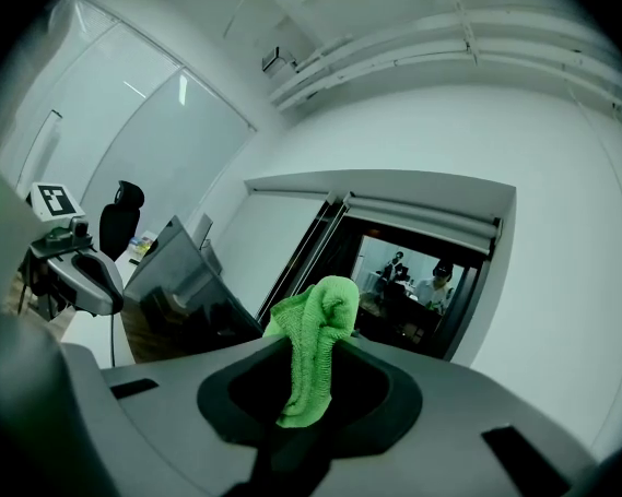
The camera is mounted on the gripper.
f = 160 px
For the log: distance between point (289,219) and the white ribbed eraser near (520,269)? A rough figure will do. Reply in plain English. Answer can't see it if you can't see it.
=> can't see it
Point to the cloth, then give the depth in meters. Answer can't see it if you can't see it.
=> (315,345), 0.1 meters
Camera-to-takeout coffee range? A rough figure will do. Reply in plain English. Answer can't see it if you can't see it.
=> can't see it
